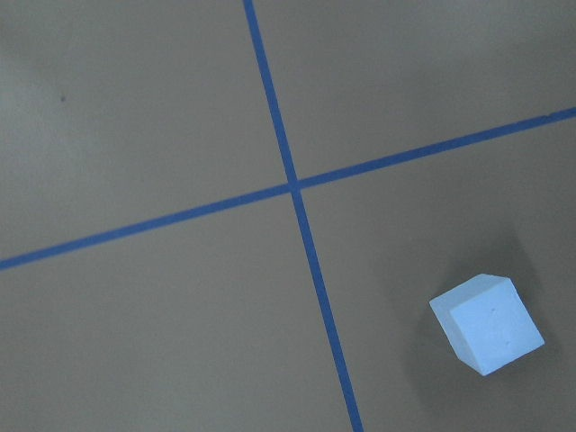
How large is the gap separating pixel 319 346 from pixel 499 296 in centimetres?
17.3

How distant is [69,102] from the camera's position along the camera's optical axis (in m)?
0.443

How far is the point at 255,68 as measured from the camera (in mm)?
437

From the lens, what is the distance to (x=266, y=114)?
0.434 meters

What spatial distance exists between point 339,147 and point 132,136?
0.710ft

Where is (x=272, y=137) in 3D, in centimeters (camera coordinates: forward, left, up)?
(43.2, 1.6, 8.3)

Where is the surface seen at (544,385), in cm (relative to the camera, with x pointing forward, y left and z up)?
(40.6, -25.1, -16.4)

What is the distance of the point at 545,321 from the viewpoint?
410 millimetres

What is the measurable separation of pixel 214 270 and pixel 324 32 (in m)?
0.272

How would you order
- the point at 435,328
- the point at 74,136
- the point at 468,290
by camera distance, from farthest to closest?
the point at 74,136 > the point at 435,328 > the point at 468,290

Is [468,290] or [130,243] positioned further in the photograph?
[130,243]

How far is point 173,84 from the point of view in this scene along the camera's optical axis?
0.440m

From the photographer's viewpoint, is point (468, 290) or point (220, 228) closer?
point (468, 290)

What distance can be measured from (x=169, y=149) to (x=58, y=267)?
168 millimetres

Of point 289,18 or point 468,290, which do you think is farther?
point 289,18

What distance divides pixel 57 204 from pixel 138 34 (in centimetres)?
19.9

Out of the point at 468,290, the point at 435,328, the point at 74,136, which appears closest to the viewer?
the point at 468,290

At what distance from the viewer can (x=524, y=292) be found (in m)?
0.412

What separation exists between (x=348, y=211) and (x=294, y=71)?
0.157 m

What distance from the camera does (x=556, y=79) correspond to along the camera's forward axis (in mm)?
424

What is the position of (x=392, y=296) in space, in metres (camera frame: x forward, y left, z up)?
(0.417, -0.105, -0.079)

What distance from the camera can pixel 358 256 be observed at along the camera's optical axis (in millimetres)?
421

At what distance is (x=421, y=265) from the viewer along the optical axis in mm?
418
